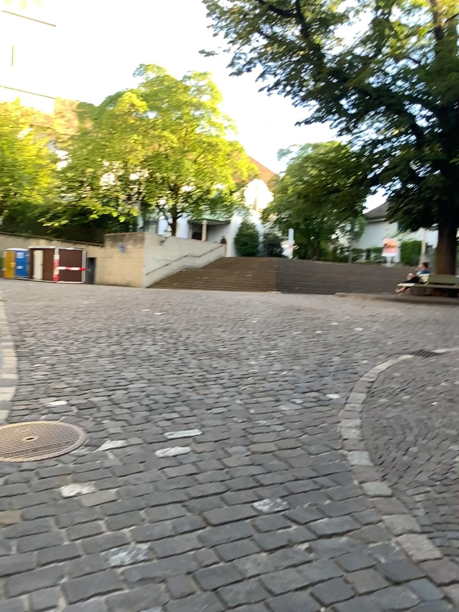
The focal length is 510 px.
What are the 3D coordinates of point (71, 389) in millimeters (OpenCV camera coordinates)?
(-1395, 804, 4516)

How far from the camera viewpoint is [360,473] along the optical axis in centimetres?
316

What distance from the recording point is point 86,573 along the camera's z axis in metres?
2.06

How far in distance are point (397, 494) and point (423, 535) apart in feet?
1.36

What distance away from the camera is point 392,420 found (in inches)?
161

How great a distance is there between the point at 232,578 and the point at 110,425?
1.85m

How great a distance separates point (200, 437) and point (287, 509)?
103 cm

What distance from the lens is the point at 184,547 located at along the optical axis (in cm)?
228

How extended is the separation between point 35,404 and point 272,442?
1960 millimetres

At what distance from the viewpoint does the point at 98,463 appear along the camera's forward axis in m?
3.06

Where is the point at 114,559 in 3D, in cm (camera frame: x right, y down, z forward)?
(-48, 111, 216)

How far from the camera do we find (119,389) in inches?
180

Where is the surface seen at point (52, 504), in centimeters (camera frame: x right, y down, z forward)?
(-89, 104, 258)

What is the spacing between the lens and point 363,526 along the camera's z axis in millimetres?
2561

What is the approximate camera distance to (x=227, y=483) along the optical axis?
2914 mm

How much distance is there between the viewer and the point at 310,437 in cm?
372
